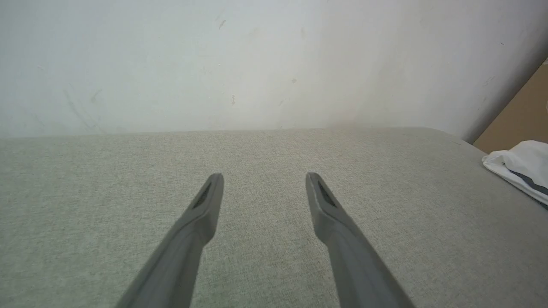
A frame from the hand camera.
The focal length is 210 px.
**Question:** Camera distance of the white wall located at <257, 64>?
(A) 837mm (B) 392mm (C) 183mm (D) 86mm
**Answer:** B

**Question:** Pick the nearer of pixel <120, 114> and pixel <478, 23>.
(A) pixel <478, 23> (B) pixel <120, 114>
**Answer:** B

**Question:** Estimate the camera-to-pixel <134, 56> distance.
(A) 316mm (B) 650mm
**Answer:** A

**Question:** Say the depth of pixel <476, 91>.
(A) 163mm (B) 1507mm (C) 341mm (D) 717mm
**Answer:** D

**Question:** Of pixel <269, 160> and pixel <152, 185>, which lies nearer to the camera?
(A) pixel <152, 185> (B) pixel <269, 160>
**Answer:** A

